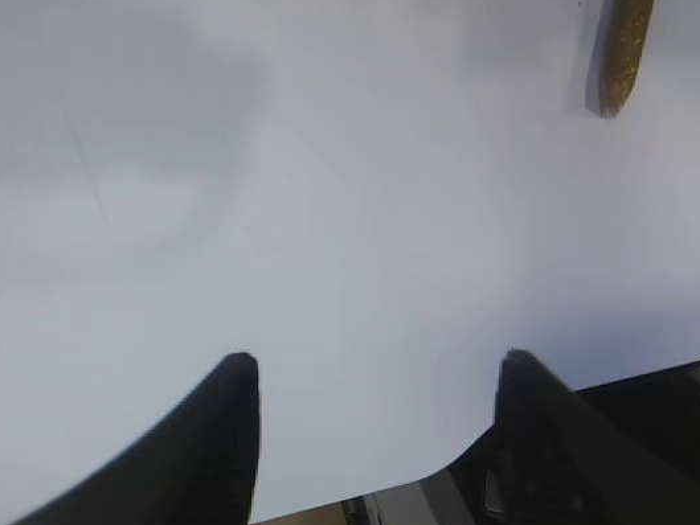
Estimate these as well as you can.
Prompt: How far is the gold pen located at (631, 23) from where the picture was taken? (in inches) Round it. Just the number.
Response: 10

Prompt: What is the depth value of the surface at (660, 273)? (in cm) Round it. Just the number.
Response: 29

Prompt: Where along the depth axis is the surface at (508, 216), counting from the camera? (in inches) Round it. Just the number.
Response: 11

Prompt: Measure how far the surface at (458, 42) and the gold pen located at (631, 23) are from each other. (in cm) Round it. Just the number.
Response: 7

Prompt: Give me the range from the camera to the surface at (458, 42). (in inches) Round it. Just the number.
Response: 10

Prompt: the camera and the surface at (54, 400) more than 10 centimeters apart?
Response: yes

